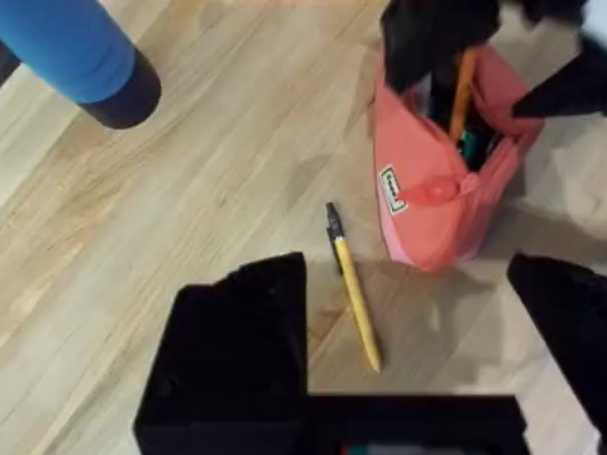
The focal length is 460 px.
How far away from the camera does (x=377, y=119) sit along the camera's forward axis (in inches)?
14.72

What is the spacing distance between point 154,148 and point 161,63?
0.285ft

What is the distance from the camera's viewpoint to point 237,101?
1.436ft

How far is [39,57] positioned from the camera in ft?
1.081

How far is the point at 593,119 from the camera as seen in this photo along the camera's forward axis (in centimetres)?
40.5

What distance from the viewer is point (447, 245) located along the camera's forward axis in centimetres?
33.1

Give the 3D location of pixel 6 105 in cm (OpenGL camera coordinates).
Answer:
(-29.5, 12.1, -45.9)

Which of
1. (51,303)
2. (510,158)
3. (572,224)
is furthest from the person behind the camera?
(51,303)

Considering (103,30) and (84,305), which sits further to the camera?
(84,305)

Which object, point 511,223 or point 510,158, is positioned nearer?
point 510,158

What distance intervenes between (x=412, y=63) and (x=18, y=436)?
438 mm

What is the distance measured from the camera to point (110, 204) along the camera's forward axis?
430mm

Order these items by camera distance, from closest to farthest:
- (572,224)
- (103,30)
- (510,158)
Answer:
(510,158)
(103,30)
(572,224)

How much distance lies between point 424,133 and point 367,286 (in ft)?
0.454

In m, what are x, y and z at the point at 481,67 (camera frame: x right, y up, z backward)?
(0.133, 0.120, -0.346)

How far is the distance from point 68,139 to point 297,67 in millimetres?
231

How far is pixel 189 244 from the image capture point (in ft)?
1.366

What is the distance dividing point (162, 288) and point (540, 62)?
0.397m

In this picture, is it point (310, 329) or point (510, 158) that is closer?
point (510, 158)

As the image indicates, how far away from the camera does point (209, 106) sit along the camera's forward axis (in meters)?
0.440

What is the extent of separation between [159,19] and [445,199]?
0.338 metres

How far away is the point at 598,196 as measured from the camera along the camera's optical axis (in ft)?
1.288

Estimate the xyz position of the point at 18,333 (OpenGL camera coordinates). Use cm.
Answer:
(-25.8, -9.5, -41.5)
